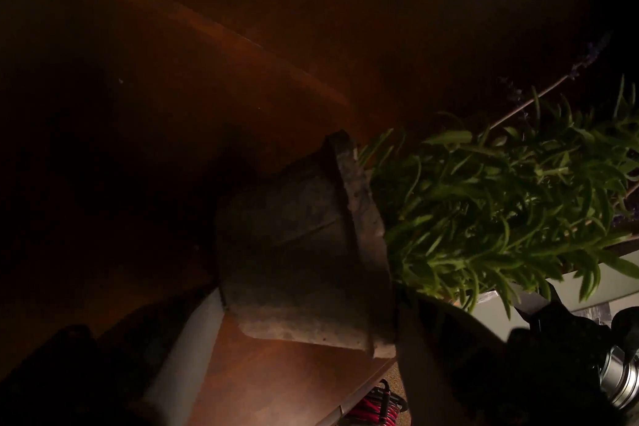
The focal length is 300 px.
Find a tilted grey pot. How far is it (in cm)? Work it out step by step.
Position in the image: (289, 262)
Edges: (216, 267), (384, 241)
Span in pixels = √((384 - 216)² + (267 - 241)²) = 170 px
Real span ≈ 6.2 cm
Depth = focal length × real span / span in pixels = 300 × 6.2 / 170 = 10.9 cm
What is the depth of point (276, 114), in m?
0.236
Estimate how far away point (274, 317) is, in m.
0.109
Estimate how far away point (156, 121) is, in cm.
15.1
